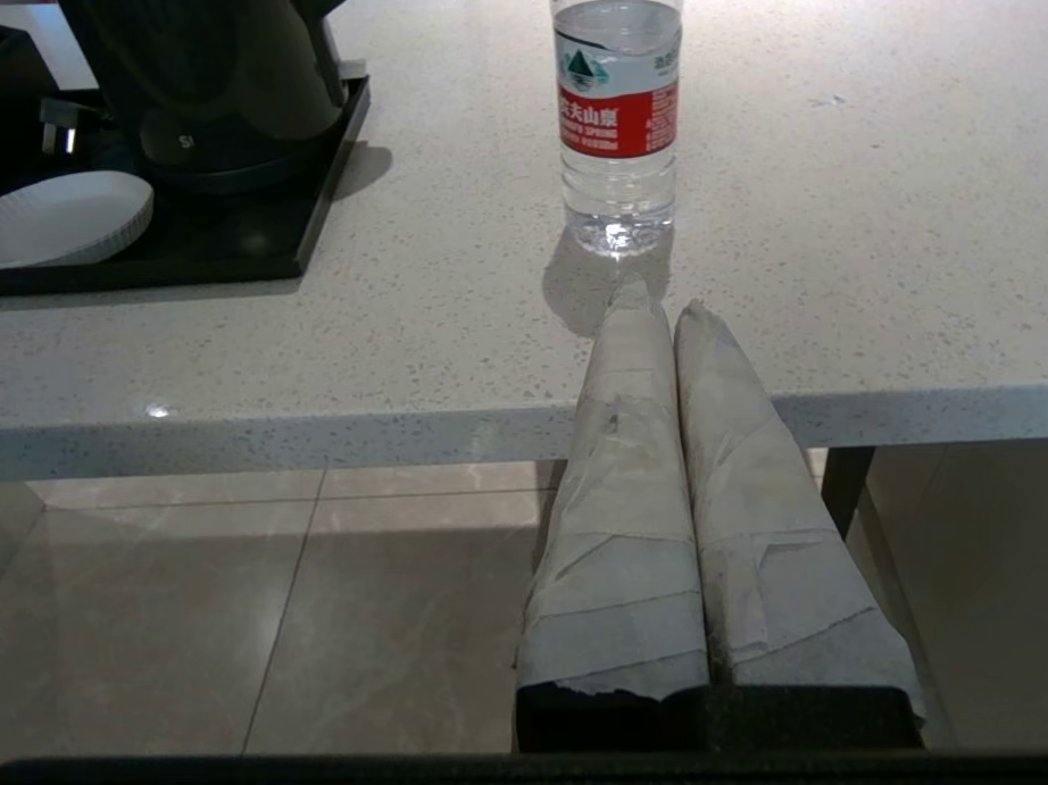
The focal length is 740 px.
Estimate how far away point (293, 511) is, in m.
1.349
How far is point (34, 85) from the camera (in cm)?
48.9
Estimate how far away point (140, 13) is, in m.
0.384
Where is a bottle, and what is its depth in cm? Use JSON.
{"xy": [617, 2], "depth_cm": 31.1}
